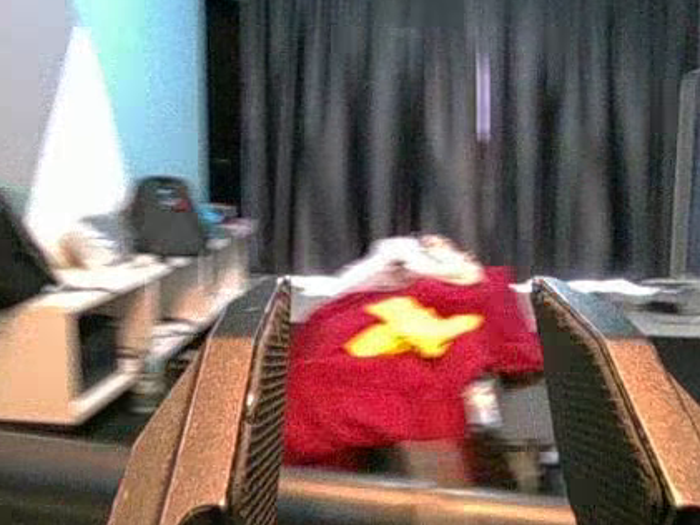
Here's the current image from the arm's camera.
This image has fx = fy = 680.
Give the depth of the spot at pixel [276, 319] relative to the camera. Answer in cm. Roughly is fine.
10 cm.
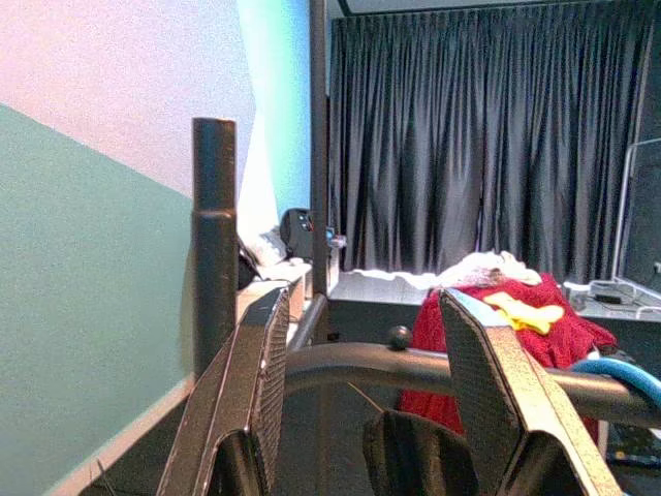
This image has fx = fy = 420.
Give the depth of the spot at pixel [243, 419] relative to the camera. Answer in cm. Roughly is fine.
7 cm.
